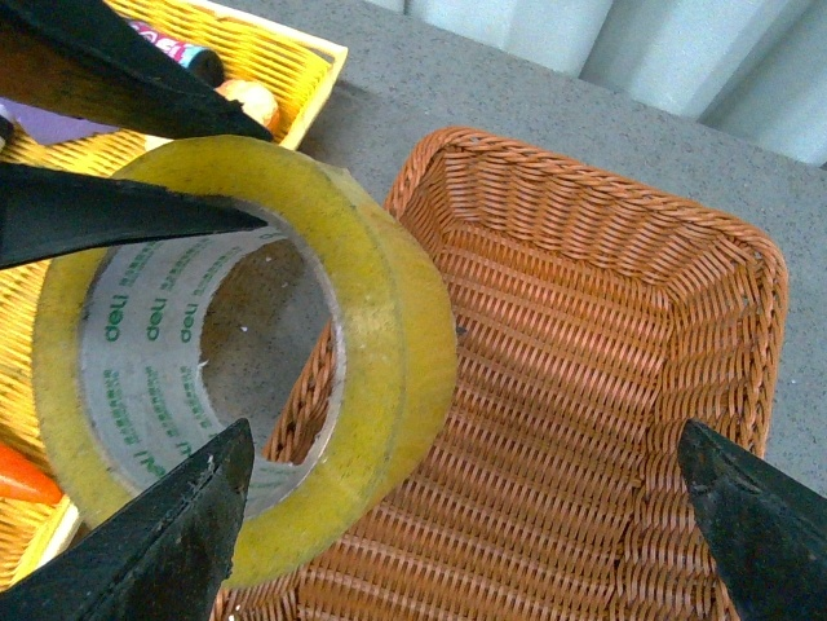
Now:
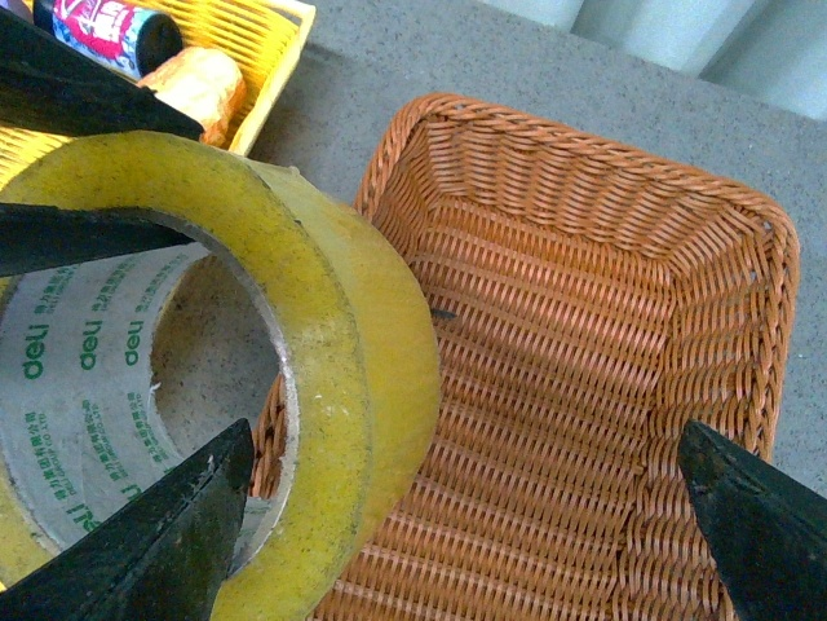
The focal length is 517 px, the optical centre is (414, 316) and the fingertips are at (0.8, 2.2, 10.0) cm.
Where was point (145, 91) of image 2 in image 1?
[235, 103]
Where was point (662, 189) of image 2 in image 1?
[660, 219]
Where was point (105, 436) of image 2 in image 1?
[162, 399]
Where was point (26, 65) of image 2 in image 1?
[158, 77]
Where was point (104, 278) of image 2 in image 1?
[174, 261]
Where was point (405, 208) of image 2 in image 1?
[422, 230]
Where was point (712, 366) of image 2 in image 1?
[707, 385]
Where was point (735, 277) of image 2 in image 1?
[729, 303]
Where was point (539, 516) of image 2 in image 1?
[540, 523]
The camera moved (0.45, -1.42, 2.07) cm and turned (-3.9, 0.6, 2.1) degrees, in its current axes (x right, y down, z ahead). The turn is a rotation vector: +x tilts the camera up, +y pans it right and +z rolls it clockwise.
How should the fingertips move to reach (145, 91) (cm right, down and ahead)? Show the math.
Match in image 1: (235, 103)
Lens distortion: small
Corrected for the turn = (235, 103) rotated by (3.9, -0.6, -2.1) degrees = (215, 67)
Shift in x = 215 - 145 = 70 px
Pixels from centre = 215 - 414 = -199 px
Depth = (focal length * move right - pixels from centre * move ahead) / shift = (517 * 0.45 - (-199) * 2.07) / 70 = (232.65 - (-411.93)) / 70 = 644.58 / 70 = 9.2 cm
Right of the camera = (x - centre x) * depth / focal length = (145 - 414) * 9.2 / 517 = -4.8 cm
Down from the camera = (y - centre y) * depth / focal length = (91 - 316) * 9.2 / 517 = -4.0 cm
Offset = (right, down, depth) - fingertips = (-4.8, -4.0, 9.2) - (0.8, 2.2, 10.0) = (-5.6, -6.2, -0.8) cm
Between the fingers? no
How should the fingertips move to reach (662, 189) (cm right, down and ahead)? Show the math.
Match in image 1: (660, 219)
Lens distortion: small
Corrected for the turn = (660, 219) rotated by (3.9, -0.6, -2.1) degrees = (653, 174)
Shift in y = 174 - 189 = -15 px
Pixels from centre = 174 - 316 = -142 px
Depth = (focal length * move down - pixels from centre * move ahead) / shift = (517 * (-1.42) - (-142) * 2.07) / (-15) = (-734.14 - (-293.94)) / (-15) = -440.2 / (-15) = 29.3 cm
Right of the camera: about 14.2 cm
Down from the camera: about -7.3 cm
Offset = (right, down, depth) - fingertips = (14.2, -7.3, 29.3) - (0.8, 2.2, 10.0) = (13.4, -9.5, 19.3) cm
Between the fingers? no
